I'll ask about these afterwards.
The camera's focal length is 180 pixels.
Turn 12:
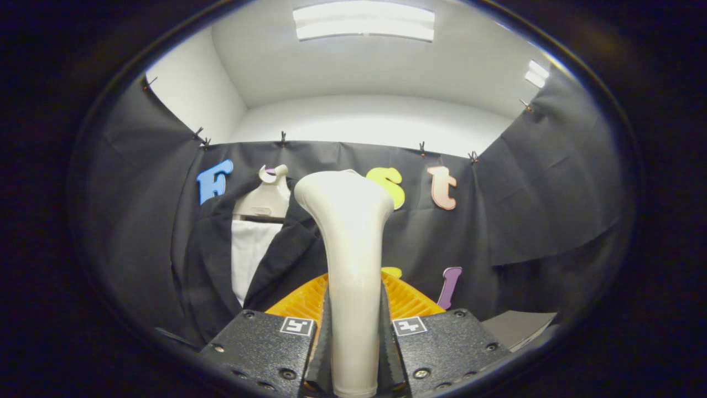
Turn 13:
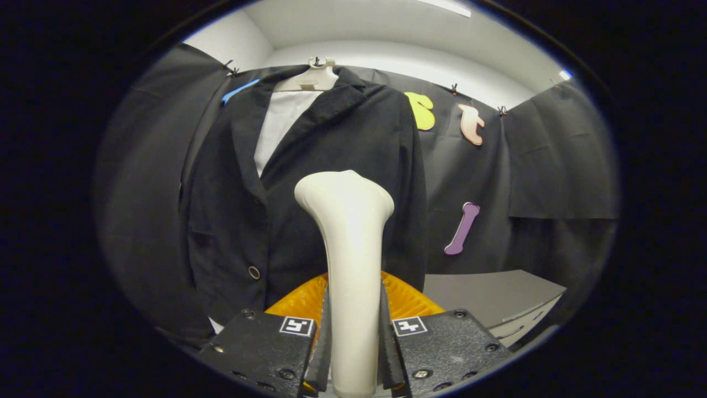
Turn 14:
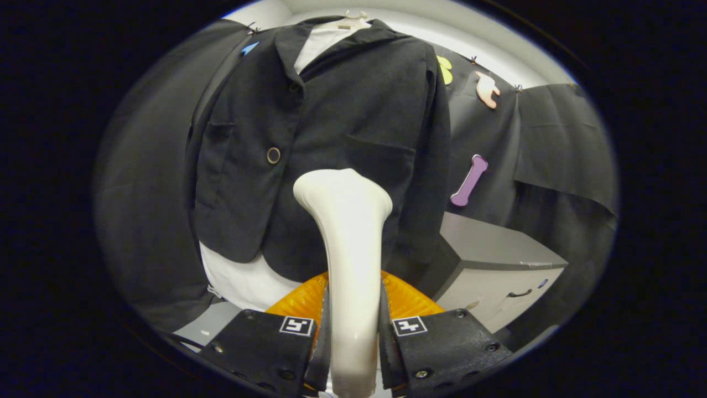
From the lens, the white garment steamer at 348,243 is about 120 mm away.
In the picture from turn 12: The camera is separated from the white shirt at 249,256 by 257 mm.
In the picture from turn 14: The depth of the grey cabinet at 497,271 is 200 mm.
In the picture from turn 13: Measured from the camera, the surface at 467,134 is 696 mm away.
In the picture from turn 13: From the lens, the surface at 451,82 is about 734 mm away.
